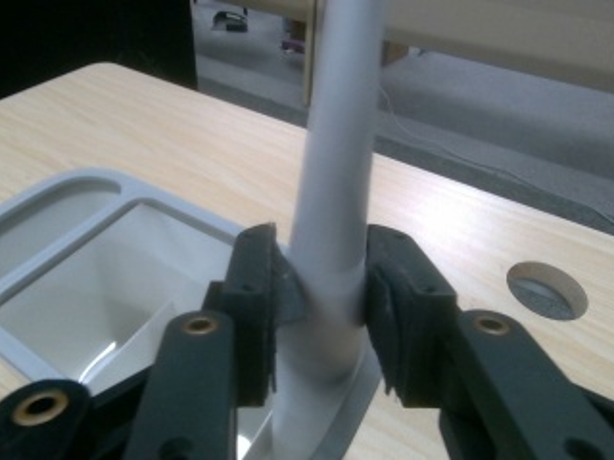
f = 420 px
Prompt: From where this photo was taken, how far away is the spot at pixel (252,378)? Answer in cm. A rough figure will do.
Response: approximately 7 centimetres

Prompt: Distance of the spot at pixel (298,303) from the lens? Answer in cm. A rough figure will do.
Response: approximately 9 centimetres

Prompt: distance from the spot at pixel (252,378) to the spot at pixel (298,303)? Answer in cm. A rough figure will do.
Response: approximately 2 centimetres

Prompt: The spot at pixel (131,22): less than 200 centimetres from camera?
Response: yes

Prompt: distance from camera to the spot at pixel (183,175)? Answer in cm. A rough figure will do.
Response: approximately 35 centimetres

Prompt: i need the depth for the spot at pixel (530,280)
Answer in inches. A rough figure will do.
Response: approximately 12 inches

